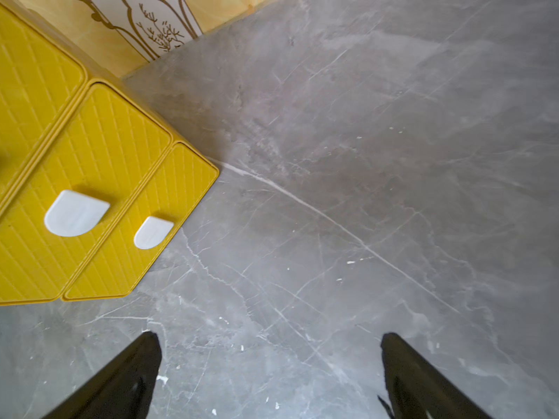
### what depth is the spot at pixel [403, 258] at
Give it in millimetres. Answer in a sentence.
The camera depth at the spot at pixel [403, 258] is 200 millimetres.

### How far is the spot at pixel [388, 387] from me, looking through this camera in millimetres? Answer in a sentence.
In this image, the depth of the spot at pixel [388, 387] is roughly 93 millimetres.

### Hey, which is nearer the camera, the spot at pixel [325, 29] or the spot at pixel [295, 362]? Answer in a sentence.
In the comparison between the spot at pixel [325, 29] and the spot at pixel [295, 362], the closer to the camera is the spot at pixel [295, 362].

### Check: the spot at pixel [381, 76] nearer than 400 millimetres to camera?
Yes.

### Please tell me the depth of the spot at pixel [368, 167] as seen from the camera. Give it in millimetres. Answer in a sentence.
The spot at pixel [368, 167] is at a depth of 228 millimetres.

### The spot at pixel [365, 163] closer than 100 millimetres to the lens?
No.

### how far is the spot at pixel [295, 362] from the spot at pixel [388, 387] in real life
Give it in millimetres. Answer in a sentence.
The estimated distance from the spot at pixel [295, 362] to the spot at pixel [388, 387] is 131 millimetres.

